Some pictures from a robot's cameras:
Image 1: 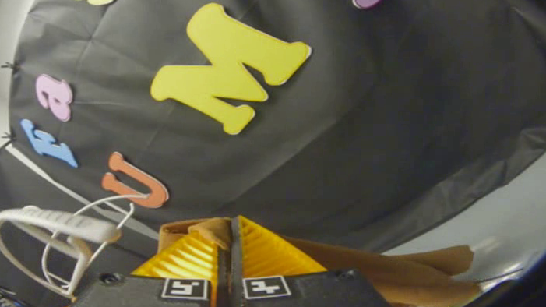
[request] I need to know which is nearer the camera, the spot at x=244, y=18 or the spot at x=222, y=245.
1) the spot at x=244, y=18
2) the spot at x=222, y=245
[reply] 2
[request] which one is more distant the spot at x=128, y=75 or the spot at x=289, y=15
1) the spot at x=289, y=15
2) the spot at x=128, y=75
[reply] 2
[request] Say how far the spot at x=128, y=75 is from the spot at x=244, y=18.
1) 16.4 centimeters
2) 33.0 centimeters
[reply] 2
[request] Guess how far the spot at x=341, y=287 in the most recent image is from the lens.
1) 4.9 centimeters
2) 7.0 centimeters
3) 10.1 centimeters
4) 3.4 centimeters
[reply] 2
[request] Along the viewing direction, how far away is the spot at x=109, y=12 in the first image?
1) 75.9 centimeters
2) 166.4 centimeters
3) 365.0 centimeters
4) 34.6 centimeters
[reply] 4
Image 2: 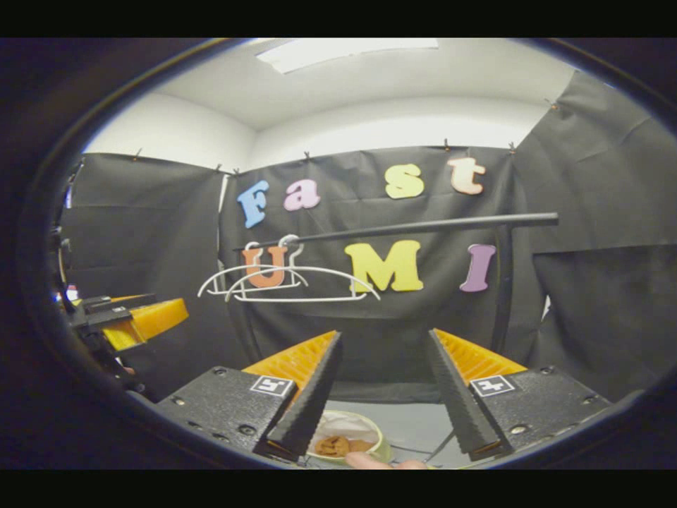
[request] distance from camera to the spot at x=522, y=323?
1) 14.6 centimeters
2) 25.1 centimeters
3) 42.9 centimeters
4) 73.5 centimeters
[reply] 4
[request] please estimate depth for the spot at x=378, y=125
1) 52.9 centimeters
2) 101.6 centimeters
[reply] 2
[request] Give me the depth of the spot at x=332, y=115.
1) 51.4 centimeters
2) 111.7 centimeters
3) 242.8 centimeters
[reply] 2
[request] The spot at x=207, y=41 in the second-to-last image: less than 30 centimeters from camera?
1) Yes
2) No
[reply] 2
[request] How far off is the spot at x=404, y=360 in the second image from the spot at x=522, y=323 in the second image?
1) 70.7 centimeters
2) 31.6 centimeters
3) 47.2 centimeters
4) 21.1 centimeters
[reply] 1
